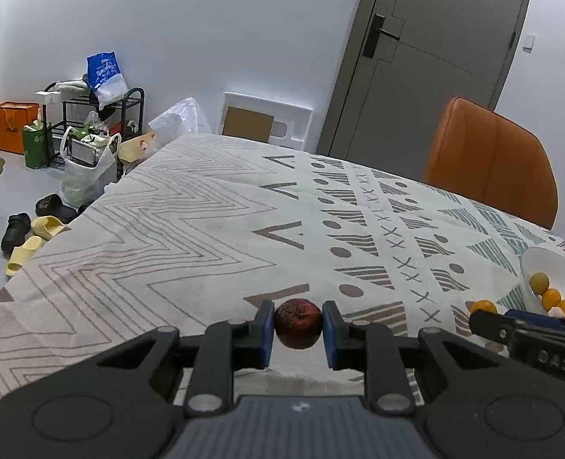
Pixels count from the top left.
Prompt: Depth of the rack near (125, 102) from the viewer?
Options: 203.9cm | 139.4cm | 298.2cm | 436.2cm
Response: 139.4cm

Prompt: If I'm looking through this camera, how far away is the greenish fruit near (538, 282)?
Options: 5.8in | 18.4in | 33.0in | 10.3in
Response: 10.3in

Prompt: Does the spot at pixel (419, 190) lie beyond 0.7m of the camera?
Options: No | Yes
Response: No

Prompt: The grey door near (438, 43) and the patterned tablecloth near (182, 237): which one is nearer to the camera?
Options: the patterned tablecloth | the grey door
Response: the patterned tablecloth

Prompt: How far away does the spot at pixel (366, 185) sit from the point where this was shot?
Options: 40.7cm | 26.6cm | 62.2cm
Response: 40.7cm

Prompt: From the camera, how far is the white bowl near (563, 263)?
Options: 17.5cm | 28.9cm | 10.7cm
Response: 28.9cm

